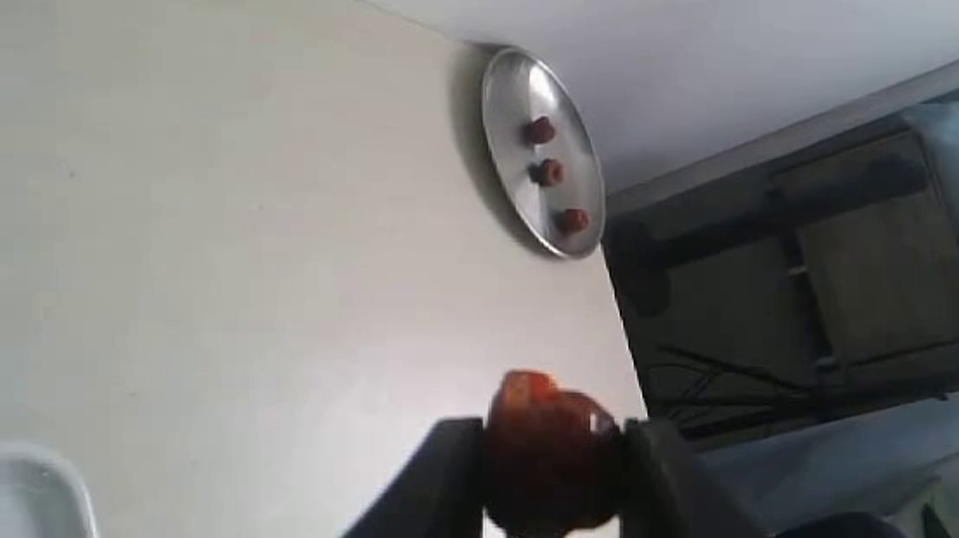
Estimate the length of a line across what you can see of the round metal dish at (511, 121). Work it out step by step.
Real size ≈ 20.6 cm
Edge pixels: (496, 52), (586, 254)
Apparent size = sqrt((586 - 496)^2 + (254 - 52)^2) = 221 px
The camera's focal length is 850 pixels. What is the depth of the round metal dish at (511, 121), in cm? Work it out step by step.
Depth = focal length * real size / apparent size = 850 * 20.6 / 221 = 79.2 cm
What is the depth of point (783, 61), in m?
1.06
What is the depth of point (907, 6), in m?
1.00
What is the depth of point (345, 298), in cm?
53.3
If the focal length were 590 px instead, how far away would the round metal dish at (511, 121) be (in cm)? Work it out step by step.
Depth = focal length * real size / apparent size = 590 * 20.6 / 221 = 55.0 cm
